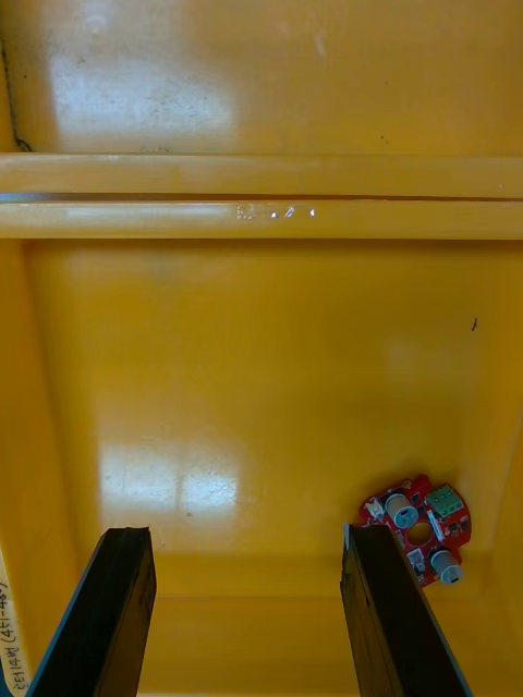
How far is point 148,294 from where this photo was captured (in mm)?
251

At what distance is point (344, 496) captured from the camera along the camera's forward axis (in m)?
0.292

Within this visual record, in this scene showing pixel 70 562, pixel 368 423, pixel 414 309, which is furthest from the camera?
pixel 70 562

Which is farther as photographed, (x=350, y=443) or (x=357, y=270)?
(x=350, y=443)

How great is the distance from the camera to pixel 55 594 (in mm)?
285

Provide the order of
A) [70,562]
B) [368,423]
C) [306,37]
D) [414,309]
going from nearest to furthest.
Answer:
[306,37] < [414,309] < [368,423] < [70,562]

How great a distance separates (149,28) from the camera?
0.688 feet

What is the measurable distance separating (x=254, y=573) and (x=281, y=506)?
2.48 inches

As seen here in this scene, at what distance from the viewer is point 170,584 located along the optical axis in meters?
0.320

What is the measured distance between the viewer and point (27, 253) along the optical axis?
24.4cm

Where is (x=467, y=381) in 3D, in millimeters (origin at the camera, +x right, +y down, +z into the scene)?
(134, 27, 264)

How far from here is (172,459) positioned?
0.936 feet

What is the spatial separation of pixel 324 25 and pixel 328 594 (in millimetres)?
364

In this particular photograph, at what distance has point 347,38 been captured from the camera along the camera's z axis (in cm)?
20.9

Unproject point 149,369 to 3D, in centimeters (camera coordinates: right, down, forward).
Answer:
(-6.3, 2.0, 26.5)

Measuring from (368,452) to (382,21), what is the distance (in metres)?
0.242

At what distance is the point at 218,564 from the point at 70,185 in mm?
273

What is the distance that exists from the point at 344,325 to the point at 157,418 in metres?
0.132

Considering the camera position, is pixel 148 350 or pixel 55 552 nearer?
pixel 148 350

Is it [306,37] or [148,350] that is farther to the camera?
[148,350]

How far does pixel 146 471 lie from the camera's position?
28.9cm

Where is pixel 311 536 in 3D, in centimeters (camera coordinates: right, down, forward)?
(4.3, 14.1, 30.2)

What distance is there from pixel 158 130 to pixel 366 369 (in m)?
0.180
